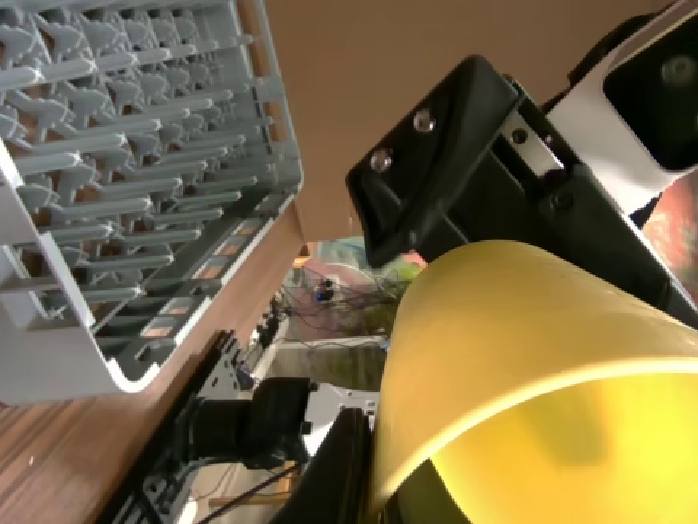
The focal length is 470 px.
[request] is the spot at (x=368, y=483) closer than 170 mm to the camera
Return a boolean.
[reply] True
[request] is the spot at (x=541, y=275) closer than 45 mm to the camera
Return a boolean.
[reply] False
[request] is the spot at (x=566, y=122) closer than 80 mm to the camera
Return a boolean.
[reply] False
